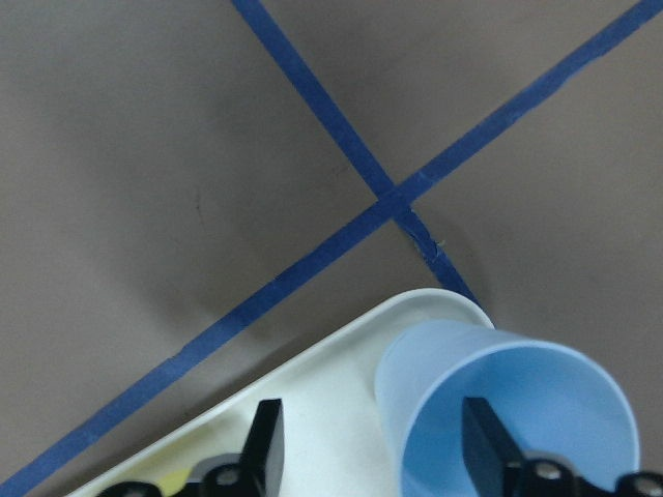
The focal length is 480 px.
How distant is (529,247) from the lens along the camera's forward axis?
230 millimetres

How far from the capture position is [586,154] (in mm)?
230

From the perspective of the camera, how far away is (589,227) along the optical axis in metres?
0.23

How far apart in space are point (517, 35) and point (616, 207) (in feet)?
0.31

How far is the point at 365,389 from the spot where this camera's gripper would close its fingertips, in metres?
0.06

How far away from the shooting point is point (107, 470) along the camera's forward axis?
21.4cm

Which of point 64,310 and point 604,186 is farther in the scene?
point 604,186

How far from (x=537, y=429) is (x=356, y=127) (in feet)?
0.48

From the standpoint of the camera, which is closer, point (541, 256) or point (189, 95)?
point (189, 95)

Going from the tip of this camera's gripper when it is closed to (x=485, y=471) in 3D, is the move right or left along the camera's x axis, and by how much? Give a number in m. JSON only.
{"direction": "right", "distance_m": 0.028}

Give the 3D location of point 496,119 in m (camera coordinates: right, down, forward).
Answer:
(0.075, -0.061, 0.223)

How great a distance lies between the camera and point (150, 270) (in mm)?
210

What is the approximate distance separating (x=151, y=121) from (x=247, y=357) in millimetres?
111

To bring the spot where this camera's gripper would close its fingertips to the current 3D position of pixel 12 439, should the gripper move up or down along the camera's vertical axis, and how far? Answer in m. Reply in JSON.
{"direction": "down", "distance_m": 0.025}

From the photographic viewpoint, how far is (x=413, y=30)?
215 mm

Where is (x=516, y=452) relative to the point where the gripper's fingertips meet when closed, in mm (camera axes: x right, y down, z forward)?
(33, -7, -41)

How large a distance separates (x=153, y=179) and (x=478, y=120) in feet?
0.48

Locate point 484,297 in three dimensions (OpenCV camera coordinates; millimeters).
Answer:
(71, 22, 229)

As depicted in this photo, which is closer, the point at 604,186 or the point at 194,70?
the point at 194,70

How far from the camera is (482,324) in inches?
8.58

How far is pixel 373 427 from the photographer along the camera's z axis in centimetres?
22.4

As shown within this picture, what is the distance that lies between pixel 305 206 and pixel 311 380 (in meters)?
0.08

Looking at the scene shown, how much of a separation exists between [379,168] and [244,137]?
61mm

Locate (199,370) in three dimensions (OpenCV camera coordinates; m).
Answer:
(-0.060, 0.054, 0.215)

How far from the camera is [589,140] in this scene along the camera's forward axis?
0.23m
